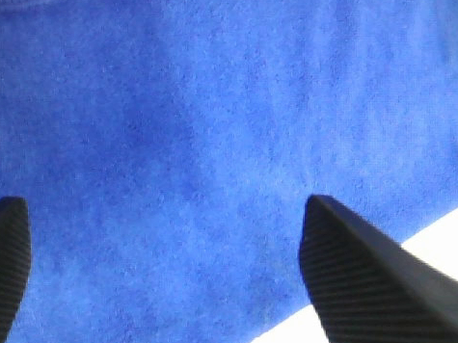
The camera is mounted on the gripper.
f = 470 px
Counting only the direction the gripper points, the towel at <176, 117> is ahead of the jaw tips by 3.1 inches.
